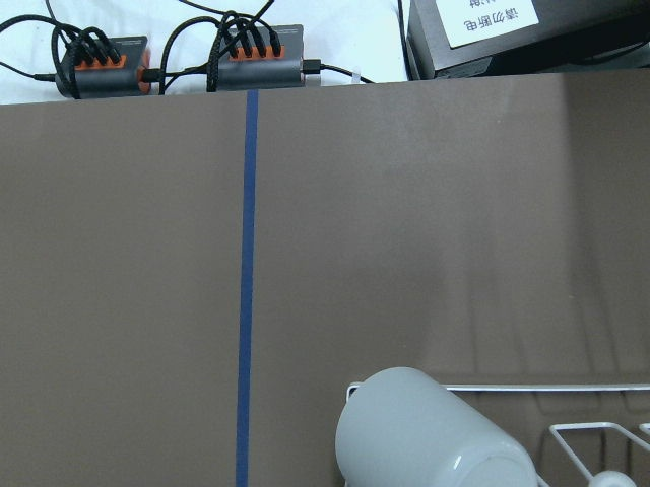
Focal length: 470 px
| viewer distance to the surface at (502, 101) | 0.37m |
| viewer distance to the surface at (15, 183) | 0.41m |
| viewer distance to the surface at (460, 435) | 0.21m |
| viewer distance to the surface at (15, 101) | 0.53m |
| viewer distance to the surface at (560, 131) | 0.36m |
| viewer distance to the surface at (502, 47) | 0.41m |
